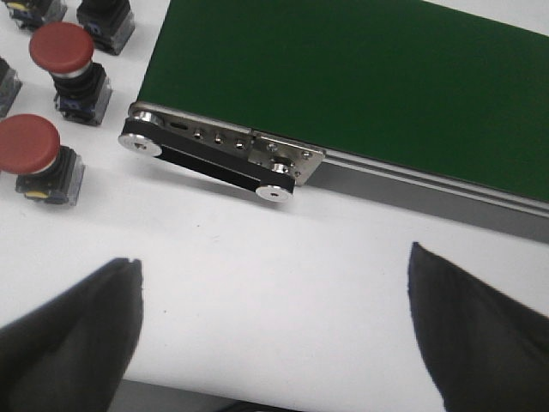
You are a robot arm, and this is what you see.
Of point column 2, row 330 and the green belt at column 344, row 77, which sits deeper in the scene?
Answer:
the green belt at column 344, row 77
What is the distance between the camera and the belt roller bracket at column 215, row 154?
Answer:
11.0 inches
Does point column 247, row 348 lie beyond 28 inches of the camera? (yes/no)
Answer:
no
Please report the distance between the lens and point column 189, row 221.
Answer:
12.6 inches
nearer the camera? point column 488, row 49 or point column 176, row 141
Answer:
point column 176, row 141
